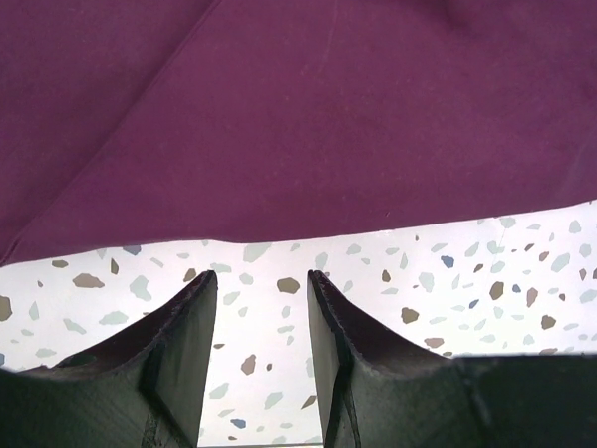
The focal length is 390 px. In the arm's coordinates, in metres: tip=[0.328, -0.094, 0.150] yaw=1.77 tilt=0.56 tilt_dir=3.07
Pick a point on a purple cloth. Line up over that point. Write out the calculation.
Purple cloth: at (332, 101)
Going straight down, the gripper lands at: (239, 189)
Offset right in the image ≈ 0.064 m
Offset up in the image ≈ 0.060 m
Image right, in the arm's axes = (cos(yaw), sin(yaw)) = (cos(1.77), sin(1.77)) = (-0.198, 0.980)
Image up, in the arm's axes = (-sin(yaw), cos(yaw)) = (-0.980, -0.198)
Move = offset right × image right + offset up × image up = 0.064 × (-0.198, 0.980) + 0.060 × (-0.980, -0.198) = (-0.071, 0.051) m
New position = tip + move = (0.328, -0.094) + (-0.071, 0.051) = (0.257, -0.043) m
Length of the move = √((-0.071)² + 0.051²) = 0.087 m
Lined up already (within 0.02 m)? 0.087 ≥ 0.02, so no
